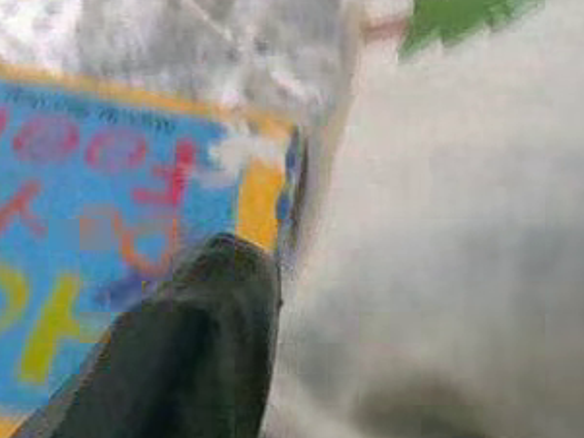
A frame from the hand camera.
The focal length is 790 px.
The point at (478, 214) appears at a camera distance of 18.9 centimeters.
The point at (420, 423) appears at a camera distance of 20.3 centimeters.
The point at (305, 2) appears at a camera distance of 49.6 centimeters.
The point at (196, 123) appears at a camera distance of 36.5 centimeters.
